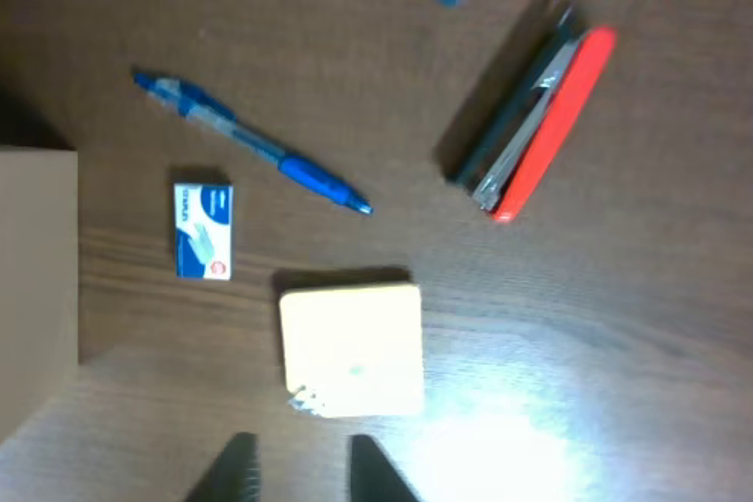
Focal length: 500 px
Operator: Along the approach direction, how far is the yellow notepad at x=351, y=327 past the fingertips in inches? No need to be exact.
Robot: Depth-wise, along the approach, the yellow notepad at x=351, y=327 lies in front of the fingers by 7 in.
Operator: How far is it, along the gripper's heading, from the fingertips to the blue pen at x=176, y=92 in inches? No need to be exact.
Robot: Moving straight along its axis, the tool tip reaches the level of the blue pen at x=176, y=92 after 8 in.
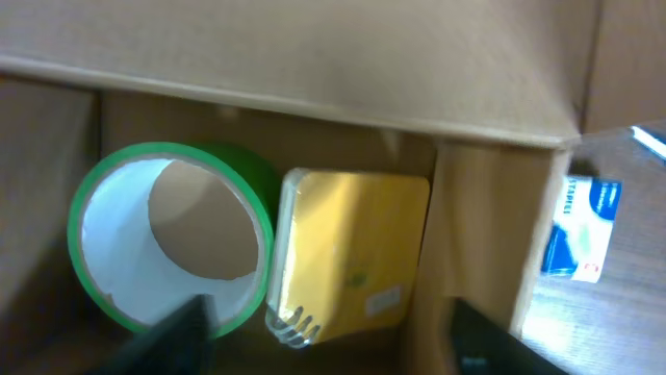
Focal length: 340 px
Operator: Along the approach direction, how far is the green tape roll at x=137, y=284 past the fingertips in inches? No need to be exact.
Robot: Depth-wise, along the approach, the green tape roll at x=137, y=284 lies in front of the fingers by 2 in.
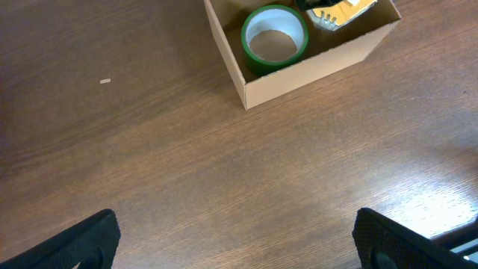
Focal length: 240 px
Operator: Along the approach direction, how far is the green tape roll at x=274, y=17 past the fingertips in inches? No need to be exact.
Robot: Depth-wise, along the approach, the green tape roll at x=274, y=17 lies in front of the fingers by 12 in.
